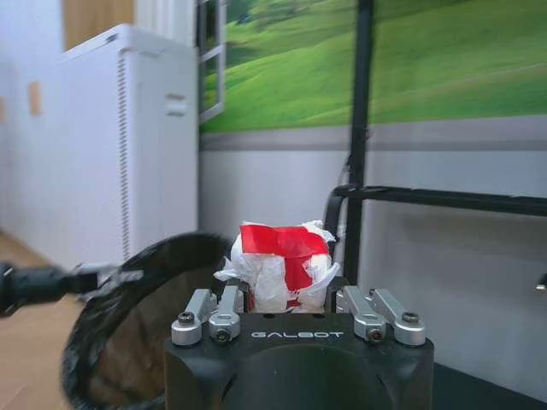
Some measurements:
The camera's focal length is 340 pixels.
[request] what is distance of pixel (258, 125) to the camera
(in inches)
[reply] 55.0 inches
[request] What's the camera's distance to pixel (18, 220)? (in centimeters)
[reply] 217.7 centimeters
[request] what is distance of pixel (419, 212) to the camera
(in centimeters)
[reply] 100.1 centimeters
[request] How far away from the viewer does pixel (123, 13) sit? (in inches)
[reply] 63.4 inches
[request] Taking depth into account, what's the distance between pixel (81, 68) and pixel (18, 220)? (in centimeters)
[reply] 143.9 centimeters
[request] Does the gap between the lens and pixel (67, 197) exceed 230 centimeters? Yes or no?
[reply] no
